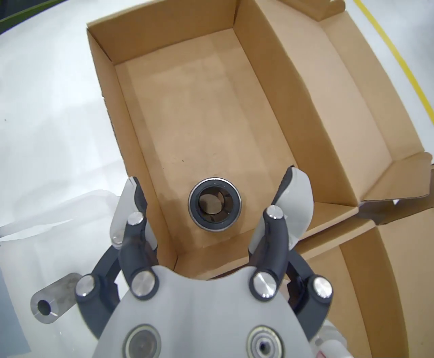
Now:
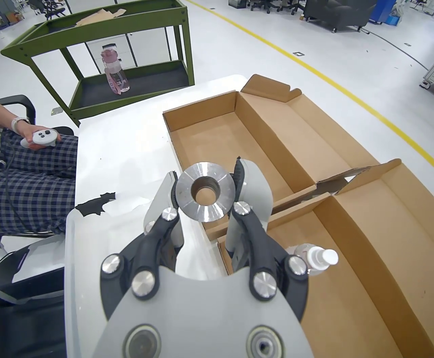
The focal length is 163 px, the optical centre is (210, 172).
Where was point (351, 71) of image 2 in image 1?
out of view
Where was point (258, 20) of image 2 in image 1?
out of view
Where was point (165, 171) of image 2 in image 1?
[109, 144]
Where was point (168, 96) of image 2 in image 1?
out of view
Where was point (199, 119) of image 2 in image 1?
[167, 40]
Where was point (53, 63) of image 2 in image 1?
out of view
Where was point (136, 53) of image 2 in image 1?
out of view
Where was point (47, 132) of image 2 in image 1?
out of view
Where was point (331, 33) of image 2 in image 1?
out of view
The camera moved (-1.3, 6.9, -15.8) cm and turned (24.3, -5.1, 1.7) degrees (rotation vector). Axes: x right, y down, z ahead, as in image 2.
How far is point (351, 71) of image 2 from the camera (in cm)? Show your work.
In image 1: out of view, so can't triangulate
Estimated depth ≈ 179.7 cm
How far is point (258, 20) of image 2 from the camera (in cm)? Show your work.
In image 1: out of view, so can't triangulate
Estimated depth ≈ 280.3 cm
